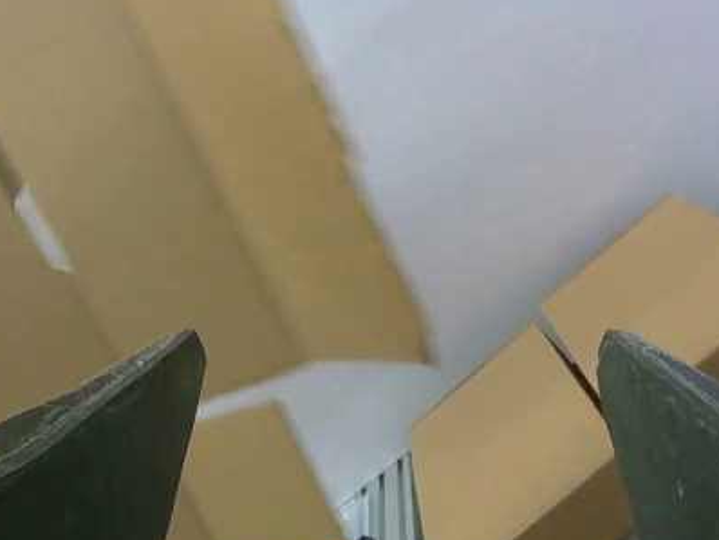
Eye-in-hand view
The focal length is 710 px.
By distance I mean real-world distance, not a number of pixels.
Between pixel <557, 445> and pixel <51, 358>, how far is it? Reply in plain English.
The segment joining pixel <51, 358> and pixel <557, 445> has a length of 0.419 m.
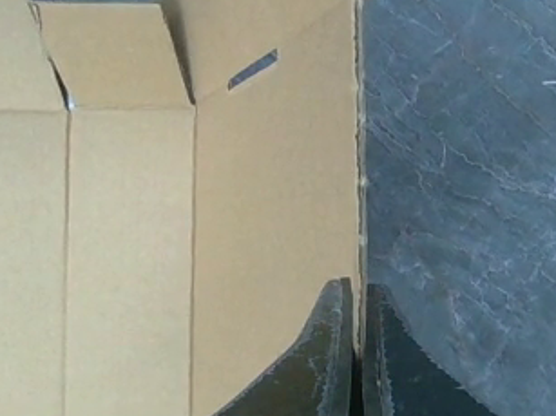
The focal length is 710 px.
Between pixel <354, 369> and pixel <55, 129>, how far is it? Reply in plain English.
The segment joining pixel <55, 129> and pixel <354, 369> has a length of 0.259 m.
